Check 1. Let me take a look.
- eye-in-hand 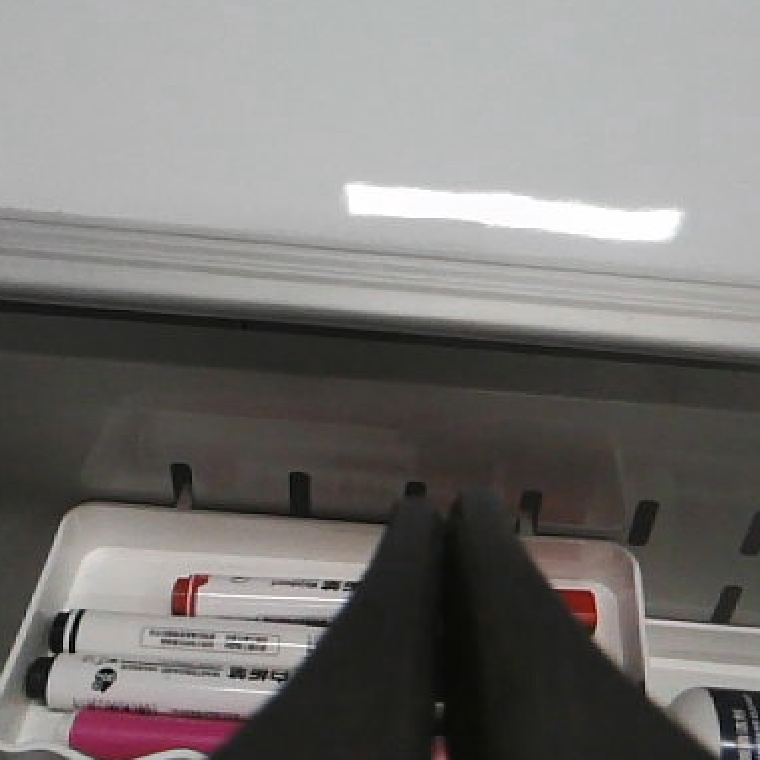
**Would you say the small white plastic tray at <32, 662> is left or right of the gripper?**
Left

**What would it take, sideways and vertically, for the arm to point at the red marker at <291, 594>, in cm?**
Left 5.4 cm, down 13.9 cm

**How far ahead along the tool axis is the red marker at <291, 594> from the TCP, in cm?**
17.8 cm

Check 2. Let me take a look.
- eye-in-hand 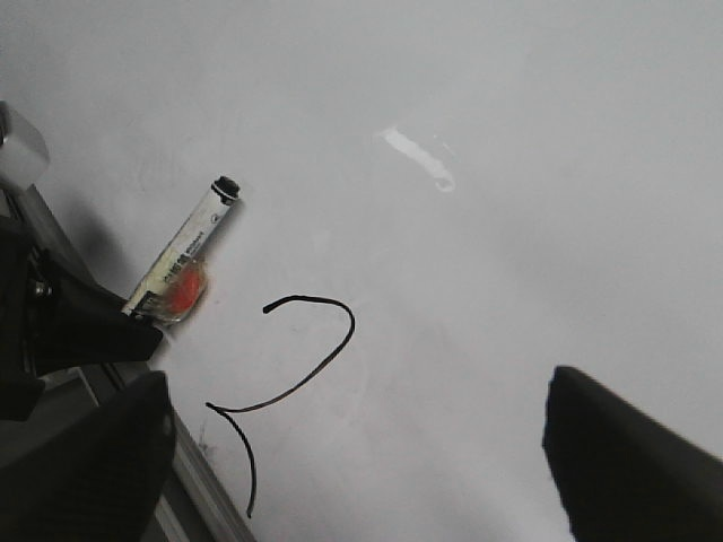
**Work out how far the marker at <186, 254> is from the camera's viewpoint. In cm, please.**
32.9 cm

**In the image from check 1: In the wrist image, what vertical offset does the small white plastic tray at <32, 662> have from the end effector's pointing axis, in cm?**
Down 14.2 cm

